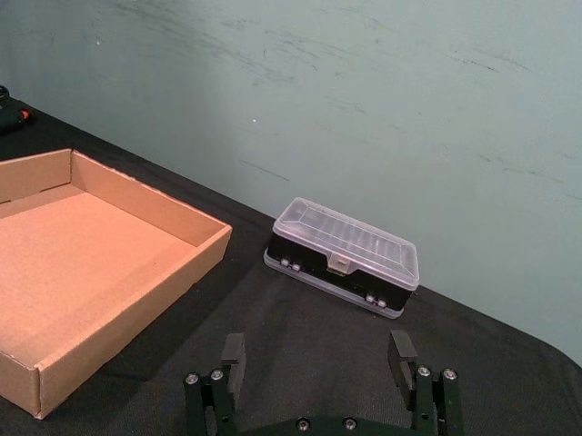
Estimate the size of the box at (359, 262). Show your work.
Real size ~ 15.0 cm
Edge pixels: (274, 227), (416, 287)
Size in the image = sqrt((416 - 274)**2 + (287 - 227)**2) = 154 px
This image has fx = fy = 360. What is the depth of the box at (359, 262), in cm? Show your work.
Distance from the camera = focal length * real size / size in the image = 360 * 15.0 / 154 = 35.1 cm
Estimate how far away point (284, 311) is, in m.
0.327
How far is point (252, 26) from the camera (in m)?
0.660
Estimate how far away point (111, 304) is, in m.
0.267
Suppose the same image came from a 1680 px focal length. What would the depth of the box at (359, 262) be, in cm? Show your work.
Distance from the camera = focal length * real size / size in the image = 1680 * 15.0 / 154 = 163.6 cm
